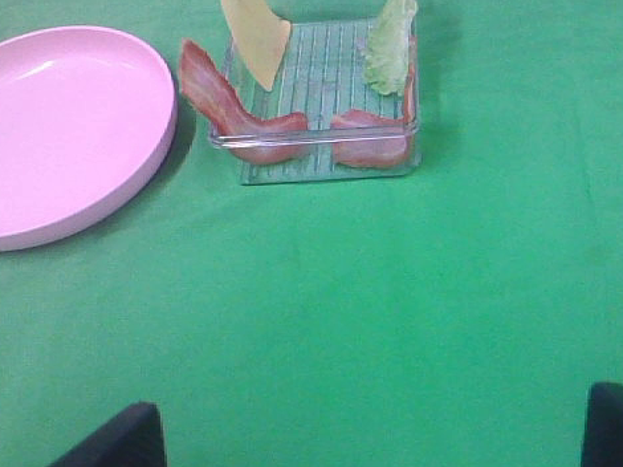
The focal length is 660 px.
So is the cheese at (x=255, y=28) left of the fingers, or right of them? Answer in JSON.
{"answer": "left"}
How far does the hand need to go straight ahead to be even with the cheese at (x=255, y=28)? Measure in m. Answer in JSON.
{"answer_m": 0.422}
